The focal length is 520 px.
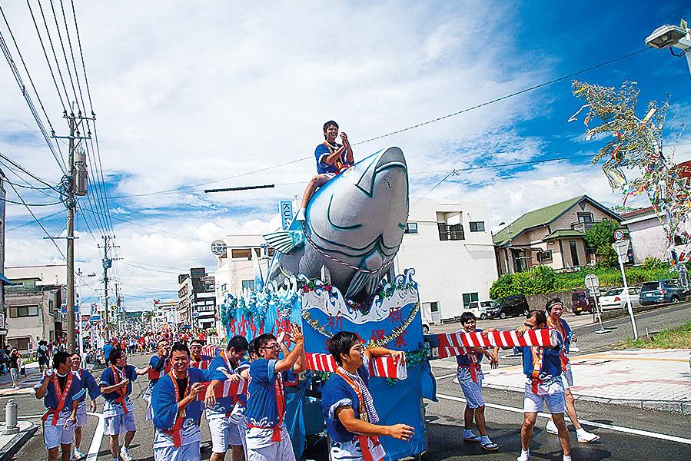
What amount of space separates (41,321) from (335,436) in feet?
149

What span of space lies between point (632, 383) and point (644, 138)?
4764 millimetres

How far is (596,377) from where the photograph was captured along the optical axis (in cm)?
1079

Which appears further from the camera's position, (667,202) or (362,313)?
(667,202)

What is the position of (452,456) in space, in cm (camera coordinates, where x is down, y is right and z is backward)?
(286, 135, -659)

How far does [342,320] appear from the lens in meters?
6.11

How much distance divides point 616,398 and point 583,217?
3560 cm

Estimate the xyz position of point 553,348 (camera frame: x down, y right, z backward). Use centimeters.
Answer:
(136, 240, -602)

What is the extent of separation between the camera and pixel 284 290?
650 cm

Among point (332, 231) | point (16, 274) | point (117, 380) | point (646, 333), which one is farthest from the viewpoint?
point (16, 274)

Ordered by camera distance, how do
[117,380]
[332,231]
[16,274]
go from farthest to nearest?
[16,274]
[117,380]
[332,231]

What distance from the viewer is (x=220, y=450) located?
236 inches

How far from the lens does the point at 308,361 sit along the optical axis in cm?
561

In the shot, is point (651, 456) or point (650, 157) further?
point (650, 157)

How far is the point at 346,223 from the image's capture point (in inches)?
222

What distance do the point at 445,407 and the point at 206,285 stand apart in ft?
206

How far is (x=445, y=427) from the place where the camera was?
8166mm

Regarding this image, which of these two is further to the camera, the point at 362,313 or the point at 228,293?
the point at 228,293

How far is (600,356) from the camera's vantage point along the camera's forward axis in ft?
45.3

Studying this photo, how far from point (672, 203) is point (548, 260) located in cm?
3397

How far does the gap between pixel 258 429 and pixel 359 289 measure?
7.68 ft

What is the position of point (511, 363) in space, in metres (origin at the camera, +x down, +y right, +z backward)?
(3.84, 4.81, -15.10)

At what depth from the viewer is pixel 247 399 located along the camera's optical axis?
15.7 feet
